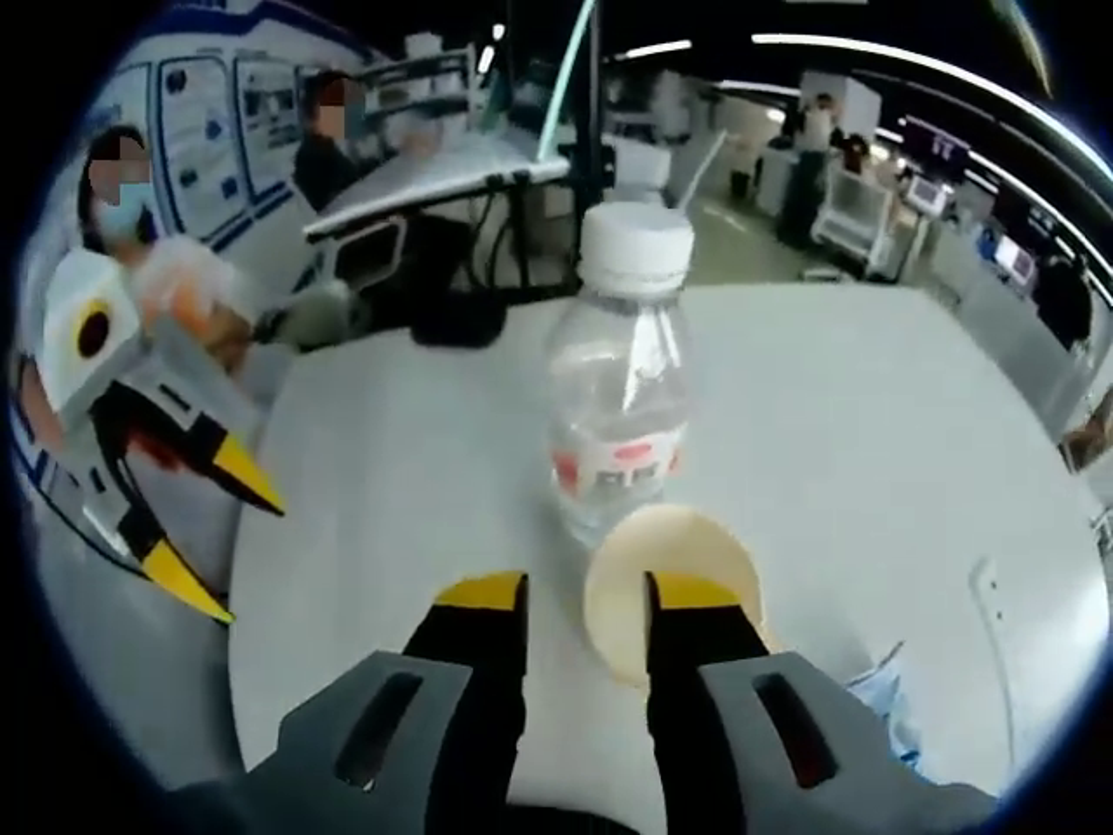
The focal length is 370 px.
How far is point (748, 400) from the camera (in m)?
0.288
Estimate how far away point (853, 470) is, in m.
0.235
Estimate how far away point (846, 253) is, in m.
1.738
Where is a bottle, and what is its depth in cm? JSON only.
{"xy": [616, 343], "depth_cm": 11.0}
